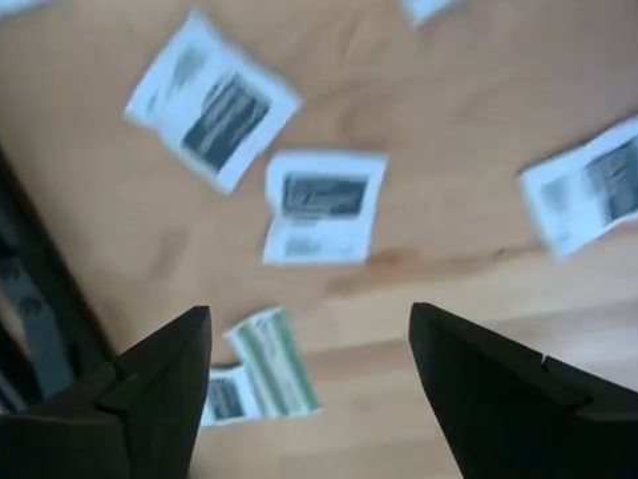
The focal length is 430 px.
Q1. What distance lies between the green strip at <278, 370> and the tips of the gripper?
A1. Looks like 5.9in.

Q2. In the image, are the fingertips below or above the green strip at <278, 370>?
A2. In the image, the fingertips are above the green strip at <278, 370>.

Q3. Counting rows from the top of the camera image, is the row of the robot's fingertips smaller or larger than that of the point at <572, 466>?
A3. The row number is smaller for the robot's fingertips.

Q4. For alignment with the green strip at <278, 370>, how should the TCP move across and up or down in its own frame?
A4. Move the gripper 0.2in left and 3.9in down.

